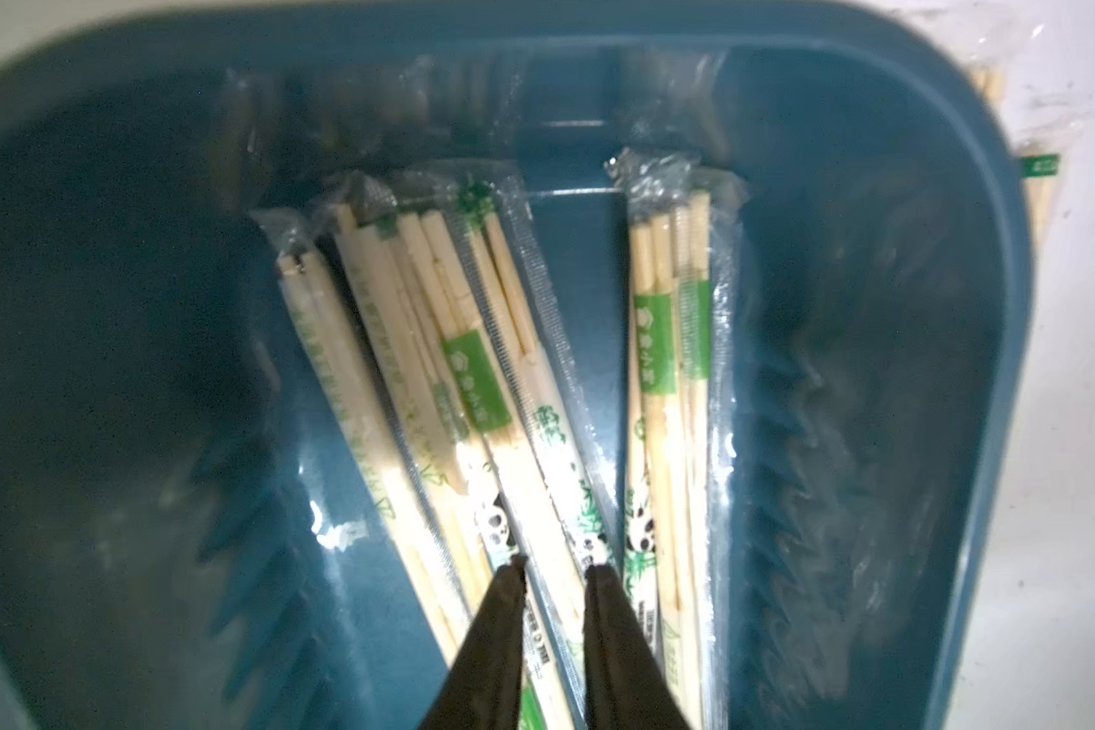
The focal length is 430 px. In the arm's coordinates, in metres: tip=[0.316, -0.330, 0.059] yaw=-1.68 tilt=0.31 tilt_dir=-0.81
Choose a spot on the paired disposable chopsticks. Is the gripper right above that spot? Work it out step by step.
Paired disposable chopsticks: pixel (508, 466)
Going straight down, the gripper lands at: (533, 492)
Gap right in the picture: about -0.008 m
Gap up in the picture: about 0.008 m
Picture right, in the arm's axes = (cos(yaw), sin(yaw)) = (cos(-1.68), sin(-1.68)) = (-0.109, -0.994)
Picture up, in the arm's axes = (-sin(yaw), cos(yaw)) = (0.994, -0.109)
Move = gap right * picture right + gap up * picture up = -0.008 * (-0.109, -0.994) + 0.008 * (0.994, -0.109) = (0.009, 0.007) m
Goal = tip + move = (0.316, -0.330) + (0.009, 0.007) = (0.325, -0.323) m
Length of the move = sqrt(0.009^2 + 0.007^2) = 0.011 m
Lined up (within 0.02 m)? 0.011 < 0.02, so yes
